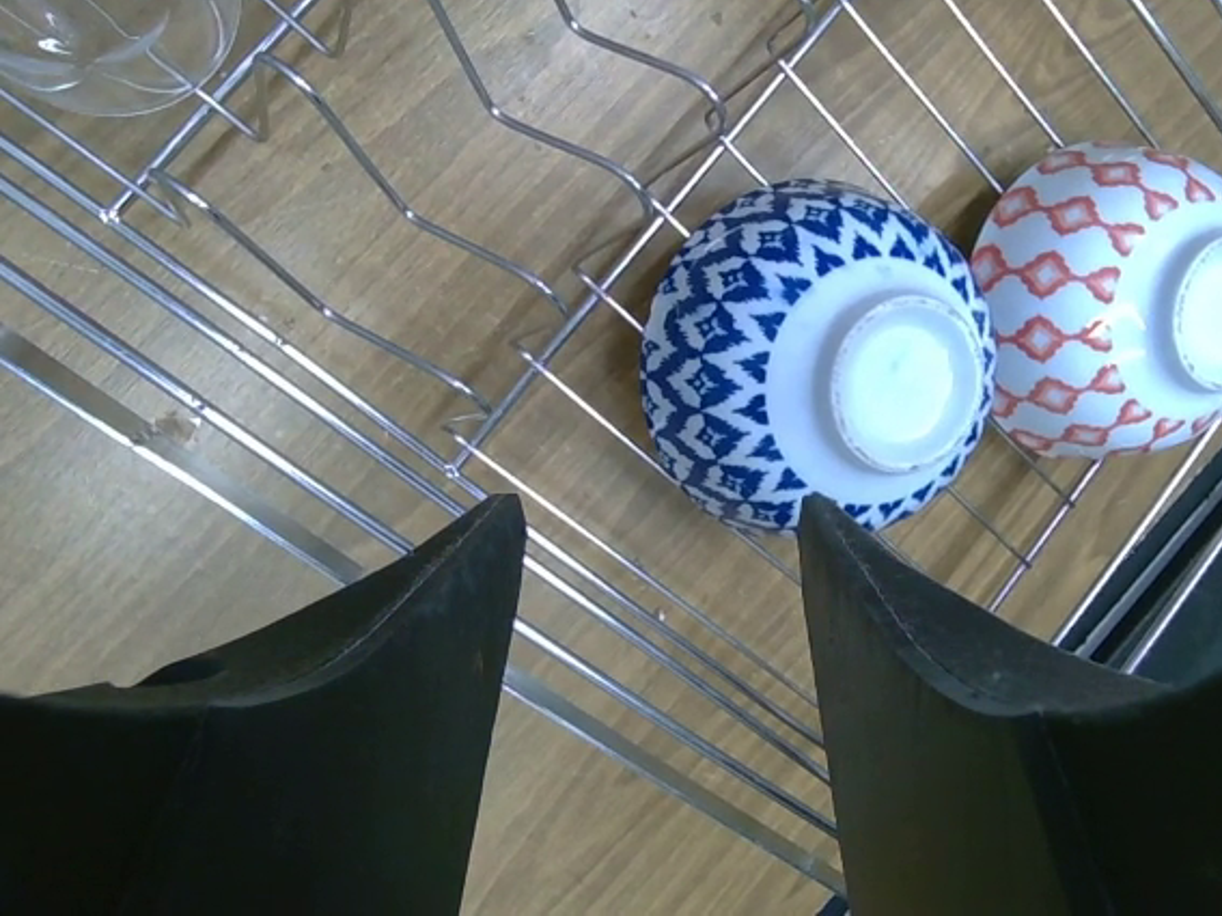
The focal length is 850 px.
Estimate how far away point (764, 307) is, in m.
0.225
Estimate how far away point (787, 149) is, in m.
0.294
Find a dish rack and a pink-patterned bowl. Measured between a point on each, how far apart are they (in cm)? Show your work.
Dish rack: pixel (858, 26), depth ≈ 29.5 cm
Pink-patterned bowl: pixel (1132, 274), depth ≈ 25.7 cm
Offset in the image plane ≈ 12.1 cm
Depth offset = 29.5 − 25.7 = 3.8 cm
Distance = √(offset in the image plane² + depth offset²) = √(12.1² + 3.8²) = 12.7 cm
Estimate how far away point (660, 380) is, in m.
0.246
